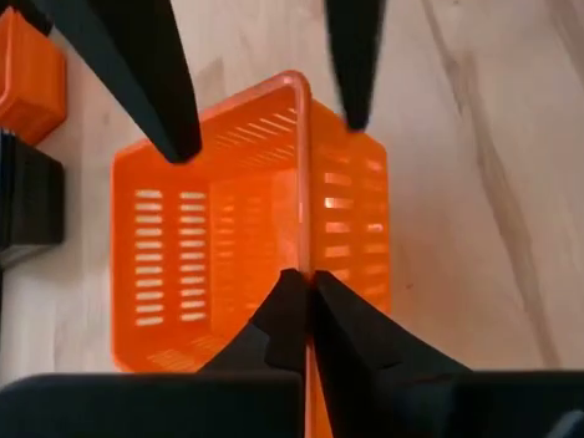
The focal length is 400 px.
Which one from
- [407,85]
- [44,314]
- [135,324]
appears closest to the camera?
[135,324]

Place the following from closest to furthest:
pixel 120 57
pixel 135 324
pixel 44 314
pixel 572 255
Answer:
pixel 120 57 → pixel 572 255 → pixel 135 324 → pixel 44 314

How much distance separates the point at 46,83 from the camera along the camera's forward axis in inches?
16.14

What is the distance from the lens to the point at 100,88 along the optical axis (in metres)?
0.398

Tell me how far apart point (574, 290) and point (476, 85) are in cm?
10.4

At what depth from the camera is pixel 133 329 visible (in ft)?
0.631

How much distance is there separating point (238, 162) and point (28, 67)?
33.9 cm

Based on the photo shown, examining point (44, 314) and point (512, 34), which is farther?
point (44, 314)

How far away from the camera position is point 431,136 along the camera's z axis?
0.208m

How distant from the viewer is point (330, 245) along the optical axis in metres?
0.116

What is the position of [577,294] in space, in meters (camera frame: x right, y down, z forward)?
(0.115, 0.030, 0.165)

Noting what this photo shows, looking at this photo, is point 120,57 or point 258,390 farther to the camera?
point 120,57

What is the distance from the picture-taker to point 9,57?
376 millimetres

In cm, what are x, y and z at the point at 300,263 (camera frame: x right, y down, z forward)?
(0.2, 1.2, 10.5)

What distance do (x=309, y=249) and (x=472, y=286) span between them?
4.49 inches

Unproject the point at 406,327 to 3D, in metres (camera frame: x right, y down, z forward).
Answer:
(0.056, 0.053, 0.198)

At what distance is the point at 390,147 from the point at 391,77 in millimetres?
41

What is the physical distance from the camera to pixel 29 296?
1.323ft

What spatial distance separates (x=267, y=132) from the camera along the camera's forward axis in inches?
5.93

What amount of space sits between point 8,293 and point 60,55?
27.1cm

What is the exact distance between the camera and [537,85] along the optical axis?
18.6cm

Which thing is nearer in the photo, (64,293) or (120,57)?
(120,57)
